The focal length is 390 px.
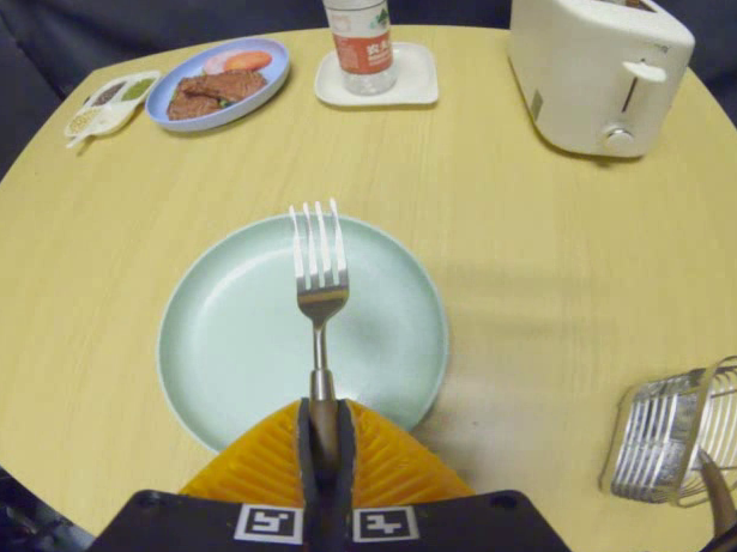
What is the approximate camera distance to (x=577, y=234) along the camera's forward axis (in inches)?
11.64

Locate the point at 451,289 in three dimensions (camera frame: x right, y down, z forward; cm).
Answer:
(6.3, 1.2, 28.8)

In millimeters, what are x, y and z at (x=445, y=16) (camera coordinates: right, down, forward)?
(153, -523, 528)

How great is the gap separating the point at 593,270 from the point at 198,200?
0.376 m

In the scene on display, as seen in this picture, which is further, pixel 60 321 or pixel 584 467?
pixel 60 321

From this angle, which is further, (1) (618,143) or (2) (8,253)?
(2) (8,253)

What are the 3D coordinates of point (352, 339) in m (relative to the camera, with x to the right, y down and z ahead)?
(-0.010, 0.052, 0.271)

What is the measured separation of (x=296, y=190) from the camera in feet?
1.145

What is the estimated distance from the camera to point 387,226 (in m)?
0.320

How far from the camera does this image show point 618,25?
177mm

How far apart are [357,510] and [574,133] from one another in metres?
0.368

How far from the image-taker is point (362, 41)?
1.055ft

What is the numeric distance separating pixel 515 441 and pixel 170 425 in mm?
249

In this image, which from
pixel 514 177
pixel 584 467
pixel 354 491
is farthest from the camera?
pixel 514 177

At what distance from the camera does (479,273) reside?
0.291 meters

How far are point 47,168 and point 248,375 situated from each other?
1.744ft

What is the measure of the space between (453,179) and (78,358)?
40.0 centimetres

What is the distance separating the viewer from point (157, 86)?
1.374ft

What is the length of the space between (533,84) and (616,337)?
283 millimetres

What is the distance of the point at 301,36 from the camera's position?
50.2 centimetres

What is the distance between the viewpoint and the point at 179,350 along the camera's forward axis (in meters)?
0.268

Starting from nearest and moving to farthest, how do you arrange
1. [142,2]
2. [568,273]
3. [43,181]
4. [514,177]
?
[568,273] → [514,177] → [43,181] → [142,2]

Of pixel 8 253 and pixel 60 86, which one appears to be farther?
pixel 60 86
